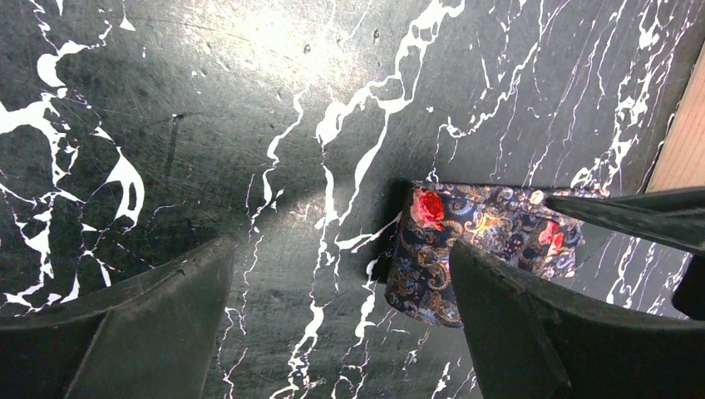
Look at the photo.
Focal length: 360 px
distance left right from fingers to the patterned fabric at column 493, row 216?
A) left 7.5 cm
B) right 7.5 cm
B) right 7.5 cm
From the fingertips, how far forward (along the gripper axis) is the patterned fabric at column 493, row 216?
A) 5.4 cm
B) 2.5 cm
B) 2.5 cm
